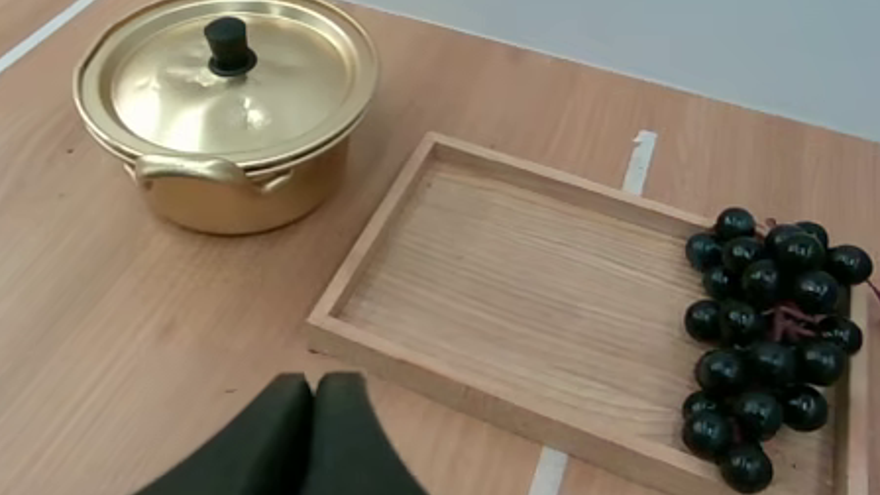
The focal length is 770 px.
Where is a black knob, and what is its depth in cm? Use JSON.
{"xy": [232, 46], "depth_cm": 41.4}
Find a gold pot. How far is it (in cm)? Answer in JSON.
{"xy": [226, 107], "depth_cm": 40.9}
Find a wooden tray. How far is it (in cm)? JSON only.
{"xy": [527, 299], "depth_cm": 40.9}
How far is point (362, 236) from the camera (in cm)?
41.6
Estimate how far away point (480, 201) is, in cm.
45.8
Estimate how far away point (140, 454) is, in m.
0.350
